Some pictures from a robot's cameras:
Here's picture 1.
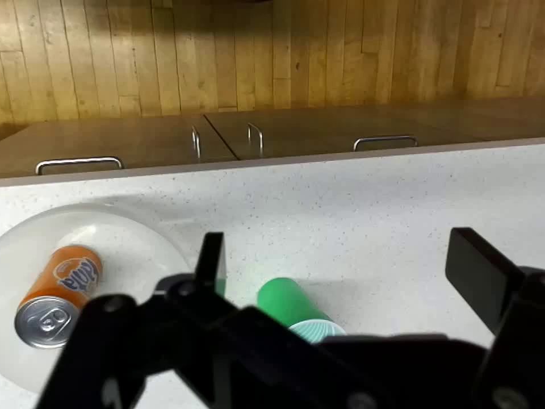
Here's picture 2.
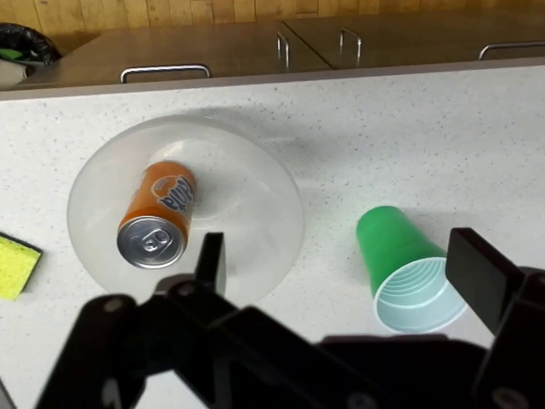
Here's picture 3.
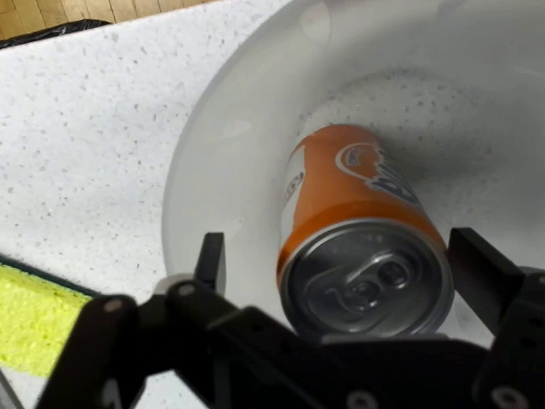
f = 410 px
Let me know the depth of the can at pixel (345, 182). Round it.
Approximately 15 cm.
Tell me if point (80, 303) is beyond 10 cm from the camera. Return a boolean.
True
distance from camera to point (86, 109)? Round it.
Point (86, 109) sits about 22 cm away.
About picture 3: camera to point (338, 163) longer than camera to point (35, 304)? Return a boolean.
False
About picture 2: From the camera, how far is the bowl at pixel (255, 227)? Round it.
46 cm.
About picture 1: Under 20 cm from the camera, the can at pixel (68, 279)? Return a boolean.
False
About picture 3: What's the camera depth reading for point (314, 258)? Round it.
Point (314, 258) sits about 13 cm away.
